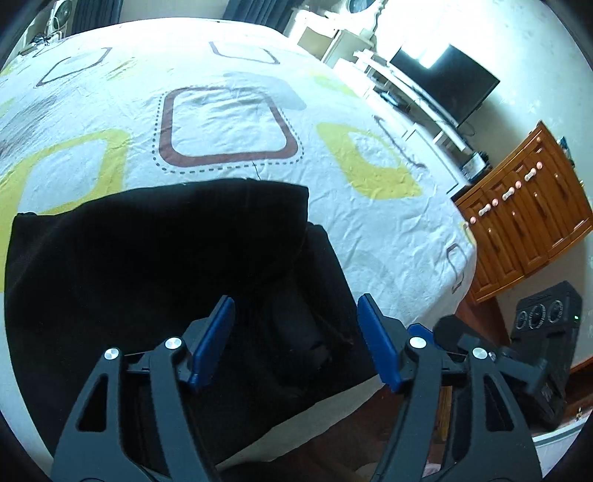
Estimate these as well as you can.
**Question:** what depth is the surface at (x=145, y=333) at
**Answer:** The surface at (x=145, y=333) has a depth from the camera of 5 inches.

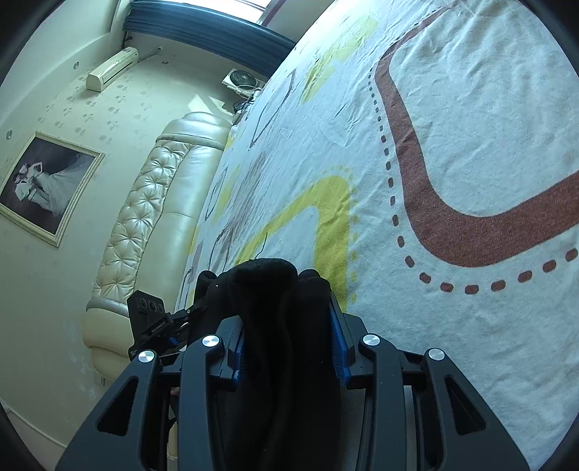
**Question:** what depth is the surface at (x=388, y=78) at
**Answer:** The surface at (x=388, y=78) has a depth from the camera of 6 inches.

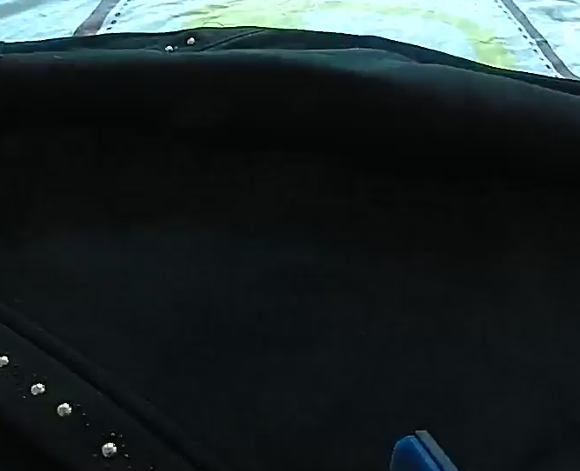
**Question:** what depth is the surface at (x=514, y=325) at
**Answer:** The surface at (x=514, y=325) has a depth from the camera of 8 inches.

